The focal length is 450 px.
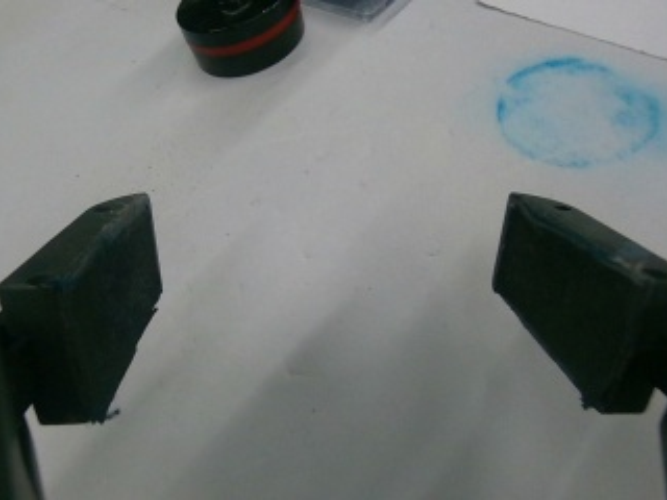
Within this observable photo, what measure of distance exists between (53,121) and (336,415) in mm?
193

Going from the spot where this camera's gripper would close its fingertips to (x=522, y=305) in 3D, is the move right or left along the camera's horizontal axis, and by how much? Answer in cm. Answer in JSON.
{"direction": "right", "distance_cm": 4.1}

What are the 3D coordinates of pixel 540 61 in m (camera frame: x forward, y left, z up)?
(0.163, -0.073, 0.066)

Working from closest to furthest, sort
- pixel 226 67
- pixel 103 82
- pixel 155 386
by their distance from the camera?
pixel 155 386
pixel 226 67
pixel 103 82

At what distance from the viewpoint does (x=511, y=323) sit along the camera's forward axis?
11.6 centimetres

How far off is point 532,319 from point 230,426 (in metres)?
0.077

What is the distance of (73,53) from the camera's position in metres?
0.239

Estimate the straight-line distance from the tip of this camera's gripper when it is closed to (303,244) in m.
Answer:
0.034

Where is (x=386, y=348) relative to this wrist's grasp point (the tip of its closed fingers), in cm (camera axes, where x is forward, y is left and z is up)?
(1.1, -1.6, -3.0)

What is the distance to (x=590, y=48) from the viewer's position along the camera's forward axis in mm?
162

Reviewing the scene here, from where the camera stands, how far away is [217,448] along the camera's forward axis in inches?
4.42

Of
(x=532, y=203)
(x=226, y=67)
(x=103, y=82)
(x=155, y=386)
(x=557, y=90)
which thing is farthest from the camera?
(x=103, y=82)

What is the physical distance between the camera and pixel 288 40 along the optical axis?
19.1cm

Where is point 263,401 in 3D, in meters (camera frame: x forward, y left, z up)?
(0.117, 0.018, -0.039)

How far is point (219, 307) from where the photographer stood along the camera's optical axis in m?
0.134

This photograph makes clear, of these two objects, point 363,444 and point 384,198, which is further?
point 384,198

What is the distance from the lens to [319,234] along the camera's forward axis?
5.59 inches

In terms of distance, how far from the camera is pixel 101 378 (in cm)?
7.4

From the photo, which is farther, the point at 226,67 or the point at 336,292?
the point at 226,67

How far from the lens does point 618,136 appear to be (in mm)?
140

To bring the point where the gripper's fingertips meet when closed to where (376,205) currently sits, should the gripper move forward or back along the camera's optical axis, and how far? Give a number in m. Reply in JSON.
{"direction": "forward", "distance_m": 0.036}

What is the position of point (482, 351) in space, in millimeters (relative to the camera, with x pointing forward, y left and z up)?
(114, -36, -25)

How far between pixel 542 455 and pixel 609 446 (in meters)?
0.014

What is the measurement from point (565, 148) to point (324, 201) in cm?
7.5

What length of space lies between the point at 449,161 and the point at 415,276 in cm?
4.3

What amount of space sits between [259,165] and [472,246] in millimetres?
79

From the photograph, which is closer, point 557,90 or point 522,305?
point 522,305
